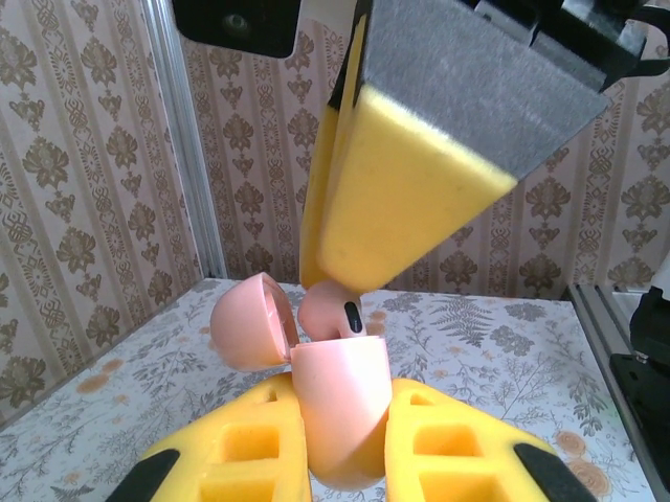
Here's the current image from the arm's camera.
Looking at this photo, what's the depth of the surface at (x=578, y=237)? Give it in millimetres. 680
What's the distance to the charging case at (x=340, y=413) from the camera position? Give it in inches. 2.9
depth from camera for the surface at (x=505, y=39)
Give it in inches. 3.2
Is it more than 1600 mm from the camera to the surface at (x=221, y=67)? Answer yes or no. No.
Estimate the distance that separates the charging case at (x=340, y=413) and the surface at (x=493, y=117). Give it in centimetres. 6.2
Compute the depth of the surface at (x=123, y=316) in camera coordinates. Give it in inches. 28.2
